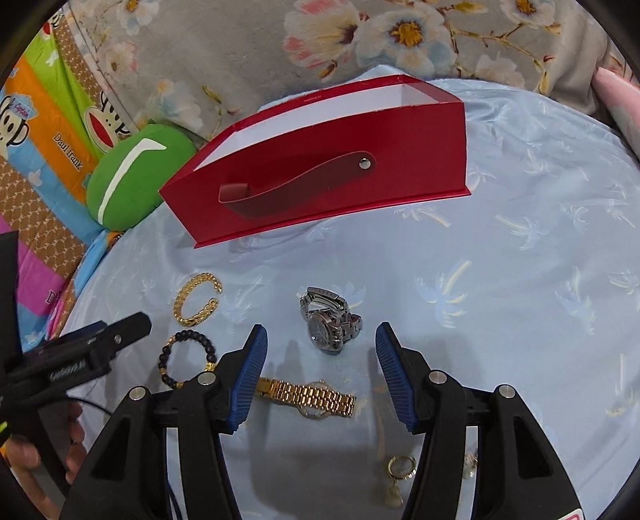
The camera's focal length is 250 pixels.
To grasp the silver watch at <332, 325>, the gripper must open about 3.2 centimetres.
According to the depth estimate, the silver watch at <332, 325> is 14.2 centimetres from the camera.
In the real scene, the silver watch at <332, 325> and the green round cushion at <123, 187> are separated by 65.2 centimetres, point to point.
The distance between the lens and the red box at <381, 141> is 18.2 centimetres.
